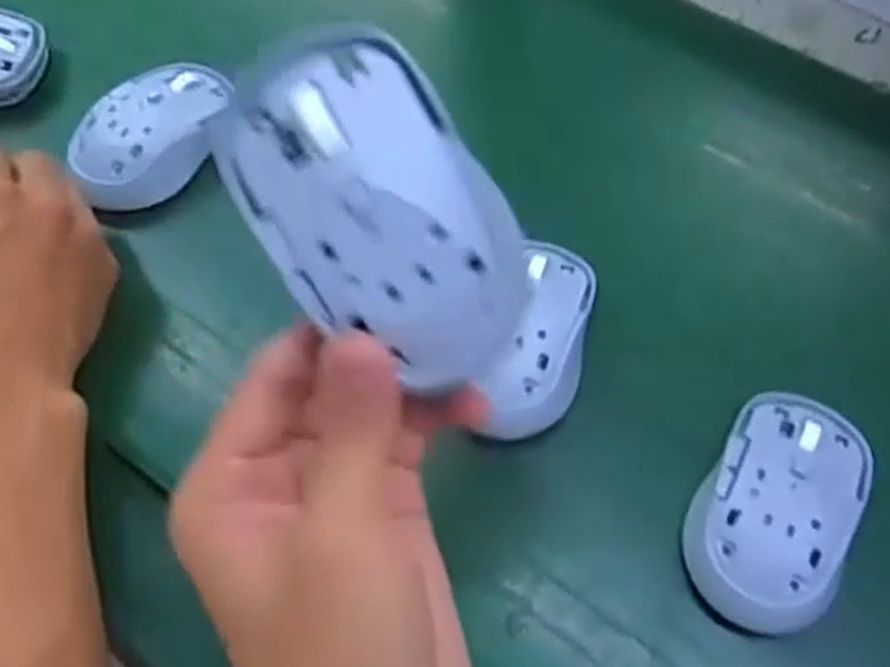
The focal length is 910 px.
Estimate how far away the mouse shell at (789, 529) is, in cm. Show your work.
Opposite edges: (817, 401), (737, 628)
True size ≈ 10.1 cm
Size in the image = √((817 − 737)² + (628 − 401)²) = 241 px
Distance from the camera = focal length × true size / size in the image = 910 × 10.1 / 241 = 38.1 cm
